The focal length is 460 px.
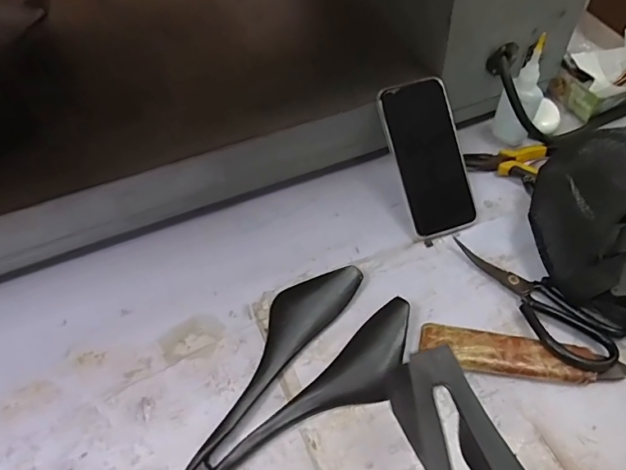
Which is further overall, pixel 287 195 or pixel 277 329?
pixel 287 195

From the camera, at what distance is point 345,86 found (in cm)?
53.7

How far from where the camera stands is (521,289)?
1.440 feet

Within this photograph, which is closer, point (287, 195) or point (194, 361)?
point (194, 361)

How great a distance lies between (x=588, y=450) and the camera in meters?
0.350

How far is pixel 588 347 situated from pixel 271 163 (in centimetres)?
37.6

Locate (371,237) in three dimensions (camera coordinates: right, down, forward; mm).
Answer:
(66, 4, 501)

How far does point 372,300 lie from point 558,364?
185 mm

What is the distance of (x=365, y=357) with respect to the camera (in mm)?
409

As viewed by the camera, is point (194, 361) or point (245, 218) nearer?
point (194, 361)

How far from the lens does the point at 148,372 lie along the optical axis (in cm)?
44.0

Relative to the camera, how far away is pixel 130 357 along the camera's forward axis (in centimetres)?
45.1

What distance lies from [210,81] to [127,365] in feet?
1.039

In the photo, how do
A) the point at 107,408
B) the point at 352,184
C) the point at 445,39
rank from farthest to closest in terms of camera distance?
the point at 352,184 → the point at 445,39 → the point at 107,408

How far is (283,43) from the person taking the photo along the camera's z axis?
1.923ft

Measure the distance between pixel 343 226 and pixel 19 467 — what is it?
360 millimetres

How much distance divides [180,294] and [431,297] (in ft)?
0.845

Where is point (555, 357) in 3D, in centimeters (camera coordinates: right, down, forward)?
(22.0, 11.1, 38.4)

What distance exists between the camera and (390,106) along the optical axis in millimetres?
487

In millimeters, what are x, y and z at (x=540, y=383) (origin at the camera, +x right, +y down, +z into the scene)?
(207, 135, 385)

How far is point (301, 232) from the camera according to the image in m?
0.519

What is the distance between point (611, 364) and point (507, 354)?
0.097m

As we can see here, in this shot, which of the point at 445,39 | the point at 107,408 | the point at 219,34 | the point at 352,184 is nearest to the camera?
the point at 107,408
